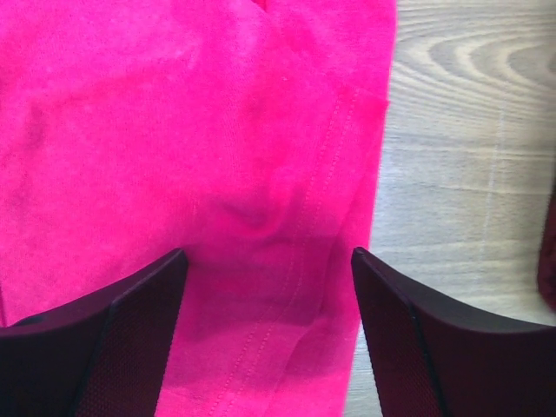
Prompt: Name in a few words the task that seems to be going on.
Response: Handling or folding fabric

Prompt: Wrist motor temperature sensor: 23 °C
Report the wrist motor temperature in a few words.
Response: 23 °C

Prompt: Estimate the camera's range to pixel (272, 93).
Response: I'd say 5.8 inches.

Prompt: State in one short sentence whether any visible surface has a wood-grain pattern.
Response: Yes, there is a surface with a wood-grain pattern.

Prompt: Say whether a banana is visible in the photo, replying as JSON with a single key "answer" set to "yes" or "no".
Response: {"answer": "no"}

Prompt: Identify whichever of pixel (369, 214) and the spot at (174, 104) lies farther from the camera.
Response: Pixel (369, 214), by depth.

Prompt: Using depth, how far is pixel (113, 295) from the spot at (174, 104)?
Response: I get 3.2 inches.

